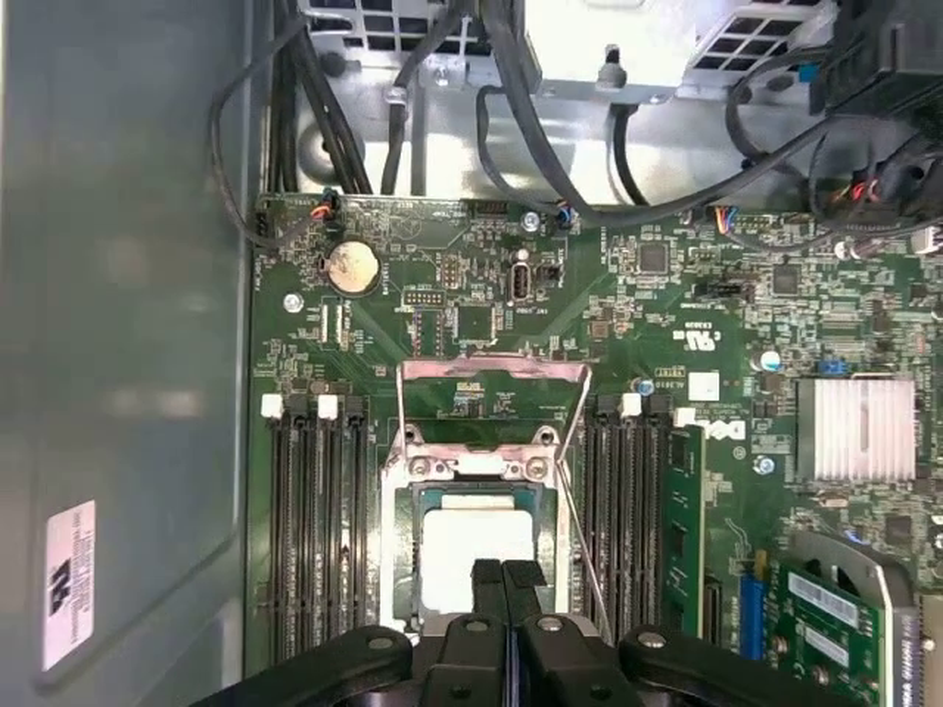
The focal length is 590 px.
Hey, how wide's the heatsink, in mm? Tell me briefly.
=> Around 47 millimeters, I'd say.
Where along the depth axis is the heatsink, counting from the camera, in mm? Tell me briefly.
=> About 240 millimeters from the camera.
